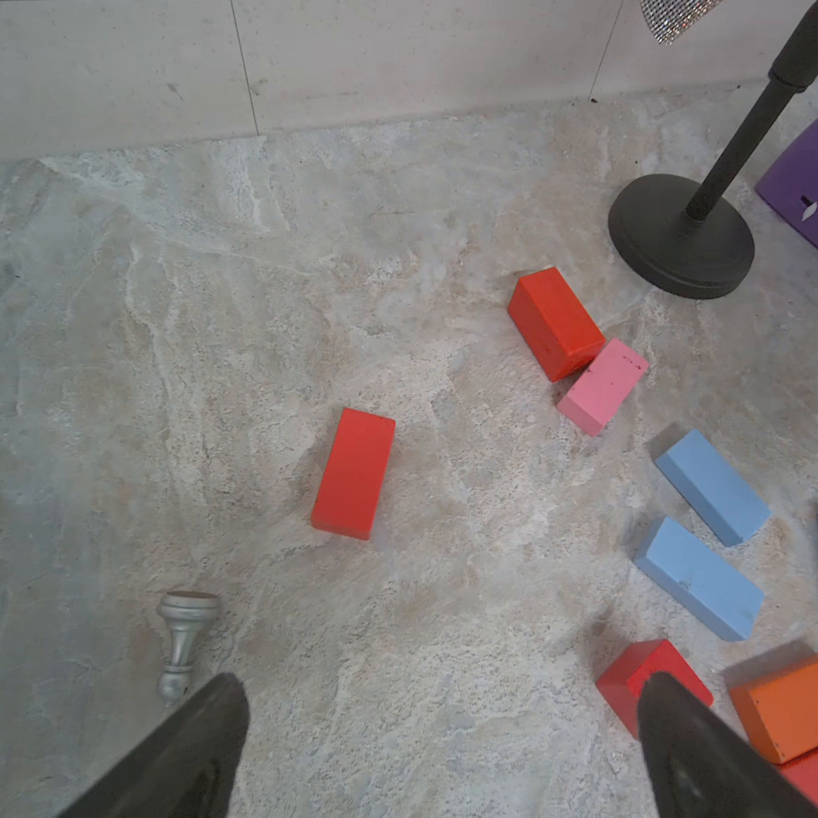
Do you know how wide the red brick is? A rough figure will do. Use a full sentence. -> A grasp on the red brick requires a jaw opening of about 1 inch.
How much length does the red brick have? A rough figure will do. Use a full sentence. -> A ruler laid along the red brick would read about 2 inches.
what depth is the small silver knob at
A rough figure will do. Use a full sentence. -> The small silver knob appears at a camera distance of 7 inches.
